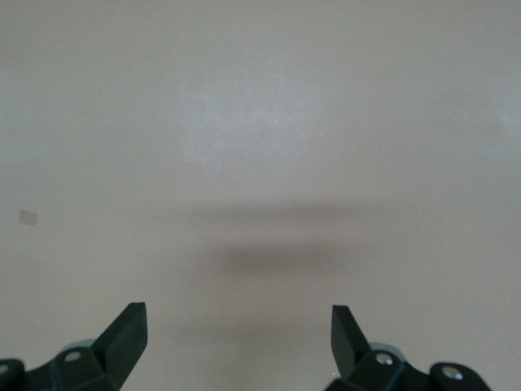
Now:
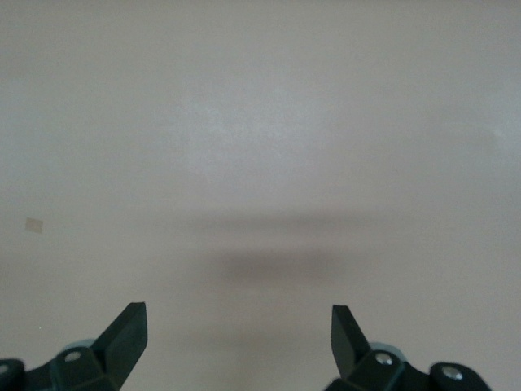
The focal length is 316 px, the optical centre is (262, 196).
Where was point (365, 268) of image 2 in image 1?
[367, 259]
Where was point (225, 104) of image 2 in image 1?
[223, 91]
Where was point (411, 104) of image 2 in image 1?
[415, 90]
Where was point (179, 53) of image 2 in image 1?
[174, 38]
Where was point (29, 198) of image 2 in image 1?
[22, 190]
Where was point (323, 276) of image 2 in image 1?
[325, 268]
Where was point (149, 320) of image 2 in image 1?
[147, 314]
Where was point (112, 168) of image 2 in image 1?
[107, 158]
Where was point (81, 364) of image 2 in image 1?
on the gripper
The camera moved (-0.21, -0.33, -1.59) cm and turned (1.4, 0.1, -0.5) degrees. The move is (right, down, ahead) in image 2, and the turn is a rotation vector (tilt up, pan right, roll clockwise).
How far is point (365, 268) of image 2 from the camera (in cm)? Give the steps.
In image 1: (367, 259)
Lens distortion: small
With the camera's turn undone = (367, 259) rotated by (-1.4, -0.1, 0.5) degrees = (366, 268)
Shift in x = 366 - 365 = 1 px, too small to triangulate
Depth by eye ≈ 58.0 cm
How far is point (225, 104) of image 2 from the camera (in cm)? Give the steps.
In image 1: (223, 91)
Lens distortion: small
With the camera's turn undone = (223, 91) rotated by (-1.4, -0.1, 0.5) degrees = (224, 99)
Shift in y = 99 - 104 = -5 px, too small to triangulate
Depth by eye ≈ 55.0 cm
